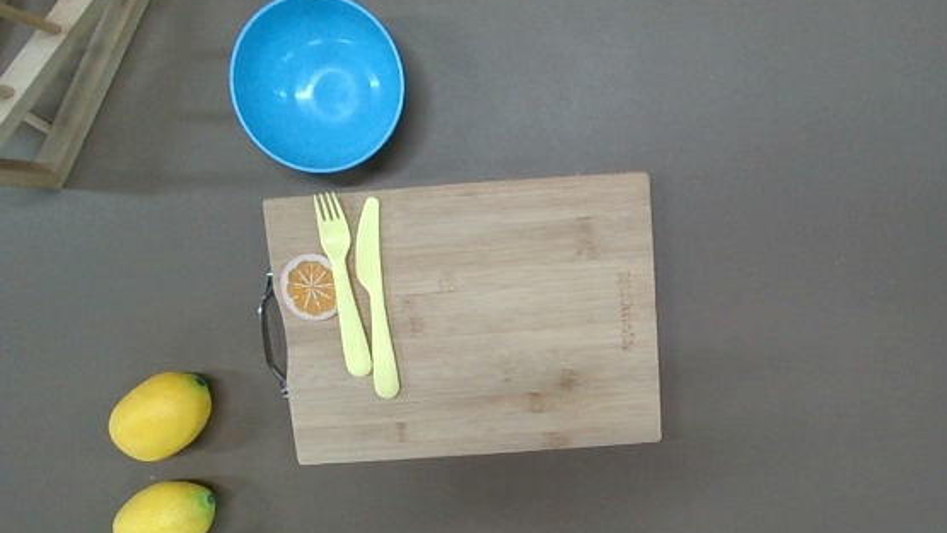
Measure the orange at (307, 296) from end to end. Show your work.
True span ~ 5.6 cm
Endpoints: (304, 255), (310, 319)
Span in pixels = sqrt((310 - 304)**2 + (319 - 255)**2) = 64 px
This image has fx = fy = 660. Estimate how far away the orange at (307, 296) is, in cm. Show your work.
Depth = focal length * true span / span in pixels = 660 * 5.6 / 64 = 57.7 cm
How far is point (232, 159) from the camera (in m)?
0.565
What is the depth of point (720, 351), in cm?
59.4
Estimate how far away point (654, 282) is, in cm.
57.2
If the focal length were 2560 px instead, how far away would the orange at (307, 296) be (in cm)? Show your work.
Depth = focal length * true span / span in pixels = 2560 * 5.6 / 64 = 224.0 cm
